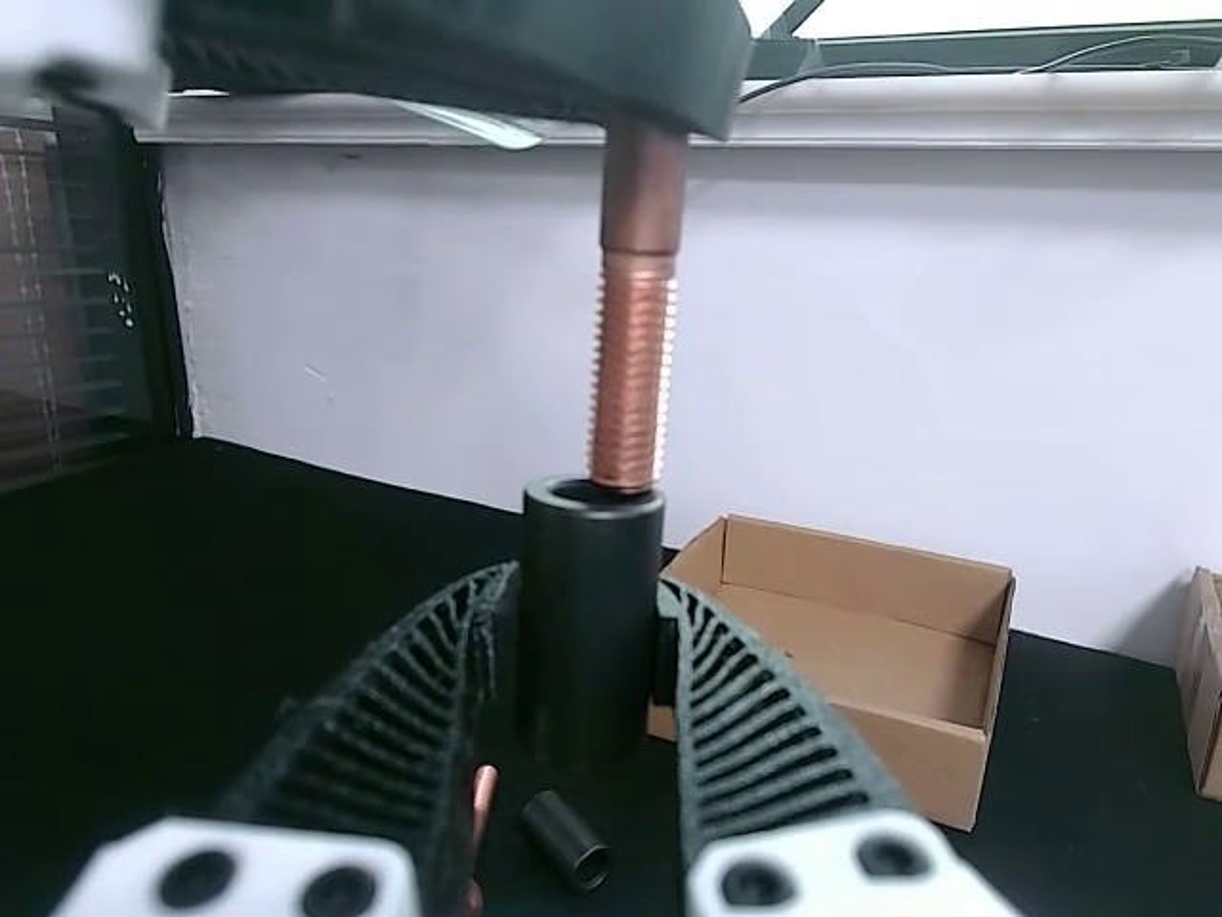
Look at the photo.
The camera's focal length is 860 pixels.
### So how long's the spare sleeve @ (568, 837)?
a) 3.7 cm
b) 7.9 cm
a) 3.7 cm

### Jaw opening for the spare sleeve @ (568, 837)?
1.7 cm.

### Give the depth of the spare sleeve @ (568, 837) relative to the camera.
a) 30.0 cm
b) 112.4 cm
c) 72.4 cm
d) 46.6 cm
a) 30.0 cm

